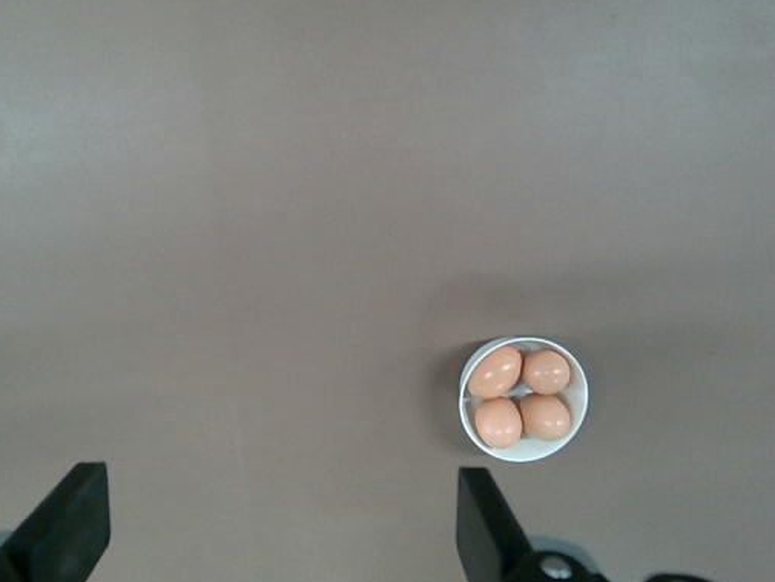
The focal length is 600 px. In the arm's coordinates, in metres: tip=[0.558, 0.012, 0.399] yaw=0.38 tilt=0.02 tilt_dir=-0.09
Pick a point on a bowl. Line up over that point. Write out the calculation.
Bowl: pixel (530, 449)
Where the gripper would land: (306, 274)
Gap right in the picture ~ 0.204 m
Gap up in the picture ~ -0.161 m
Picture right, in the arm's axes = (cos(yaw), sin(yaw)) = (cos(0.38), sin(0.38)) = (0.929, 0.371)
Picture up, in the arm's axes = (-sin(yaw), cos(yaw)) = (-0.371, 0.929)
Move = gap right * picture right + gap up * picture up = 0.204 * (0.929, 0.371) + (-0.161) * (-0.371, 0.929) = (0.249, -0.074) m
Target = tip + move = (0.558, 0.012) + (0.249, -0.074) = (0.807, -0.062) m
Distance to move = sqrt(0.249**2 + (-0.074)**2) = 0.260 m
Lined up to begin with (within 0.02 m)? 0.260 >= 0.02, so no
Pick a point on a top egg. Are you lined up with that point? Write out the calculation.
Top egg: pixel (496, 375)
Where the gripper would land: (306, 274)
Gap right in the picture ~ 0.170 m
Gap up in the picture ~ -0.089 m
Picture right, in the arm's axes = (cos(yaw), sin(yaw)) = (cos(0.38), sin(0.38)) = (0.929, 0.371)
Picture up, in the arm's axes = (-sin(yaw), cos(yaw)) = (-0.371, 0.929)
Move = gap right * picture right + gap up * picture up = 0.170 * (0.929, 0.371) + (-0.089) * (-0.371, 0.929) = (0.191, -0.020) m
Target = tip + move = (0.558, 0.012) + (0.191, -0.020) = (0.749, -0.008) m
Distance to move = sqrt(0.191**2 + (-0.020)**2) = 0.192 m
Lined up (within 0.02 m)? 0.192 >= 0.02, so no
